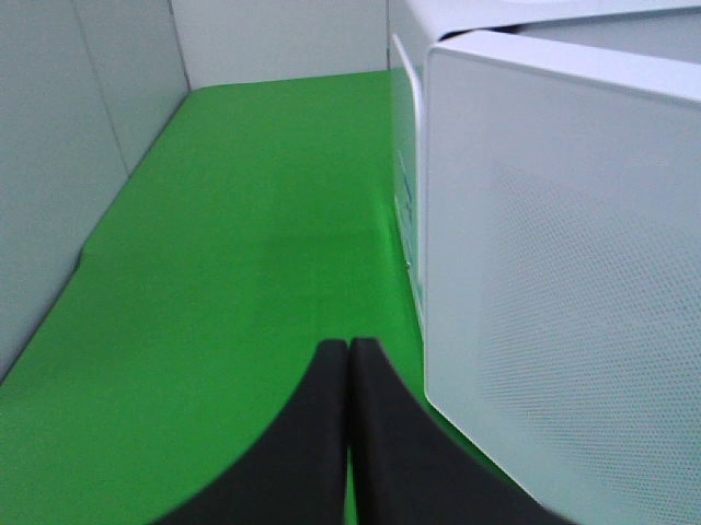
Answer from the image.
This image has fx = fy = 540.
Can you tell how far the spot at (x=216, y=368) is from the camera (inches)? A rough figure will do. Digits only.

18

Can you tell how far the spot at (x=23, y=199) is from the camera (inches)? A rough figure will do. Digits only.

22

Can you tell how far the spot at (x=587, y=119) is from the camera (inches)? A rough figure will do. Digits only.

8

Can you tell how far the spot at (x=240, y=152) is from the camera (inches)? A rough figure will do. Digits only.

34

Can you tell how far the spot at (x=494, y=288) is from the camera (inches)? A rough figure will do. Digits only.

11

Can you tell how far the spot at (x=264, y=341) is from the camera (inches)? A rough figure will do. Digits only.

19

